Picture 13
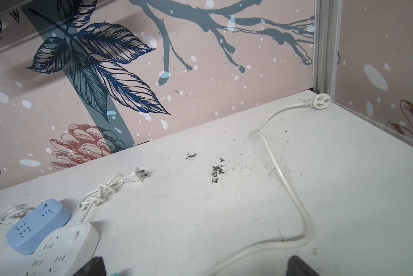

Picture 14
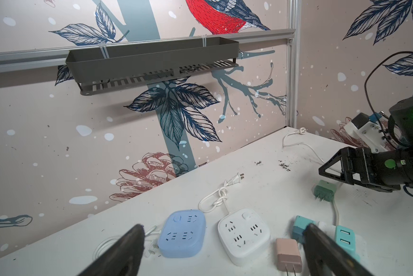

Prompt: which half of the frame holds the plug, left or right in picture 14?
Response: right

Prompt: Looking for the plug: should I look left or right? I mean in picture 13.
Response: left

